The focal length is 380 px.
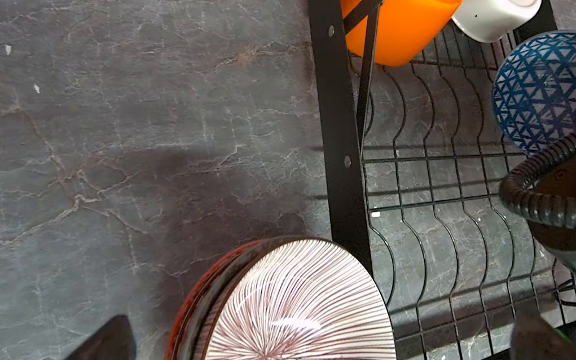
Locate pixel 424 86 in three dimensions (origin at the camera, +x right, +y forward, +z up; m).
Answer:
(0.131, 0.346, 0.084)

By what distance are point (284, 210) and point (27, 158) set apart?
169 millimetres

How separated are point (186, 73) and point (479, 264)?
30.8 centimetres

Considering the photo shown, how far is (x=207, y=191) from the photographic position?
0.936 ft

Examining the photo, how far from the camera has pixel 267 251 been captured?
193mm

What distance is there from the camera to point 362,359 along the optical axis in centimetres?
22.7

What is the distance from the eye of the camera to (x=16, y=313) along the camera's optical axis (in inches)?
9.45

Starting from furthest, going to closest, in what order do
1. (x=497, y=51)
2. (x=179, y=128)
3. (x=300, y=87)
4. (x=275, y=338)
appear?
1. (x=497, y=51)
2. (x=300, y=87)
3. (x=179, y=128)
4. (x=275, y=338)

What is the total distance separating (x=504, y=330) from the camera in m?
0.352

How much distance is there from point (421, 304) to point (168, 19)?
301mm

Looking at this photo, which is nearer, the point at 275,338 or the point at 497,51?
the point at 275,338

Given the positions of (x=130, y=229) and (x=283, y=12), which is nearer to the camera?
(x=130, y=229)

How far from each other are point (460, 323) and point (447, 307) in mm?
16

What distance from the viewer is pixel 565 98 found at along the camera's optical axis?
0.314m

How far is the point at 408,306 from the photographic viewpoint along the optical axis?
33.3 centimetres

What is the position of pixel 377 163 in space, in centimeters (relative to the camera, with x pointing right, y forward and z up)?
(8.0, 33.2, 1.4)

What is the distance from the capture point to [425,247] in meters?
0.351

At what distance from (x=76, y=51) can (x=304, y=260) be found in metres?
0.203

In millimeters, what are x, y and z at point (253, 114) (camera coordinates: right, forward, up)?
(-27, 305, 50)

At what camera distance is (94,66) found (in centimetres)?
26.7

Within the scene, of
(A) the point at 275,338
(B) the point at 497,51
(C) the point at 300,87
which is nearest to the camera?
(A) the point at 275,338

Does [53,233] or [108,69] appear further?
[108,69]

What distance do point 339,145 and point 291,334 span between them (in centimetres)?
11.7
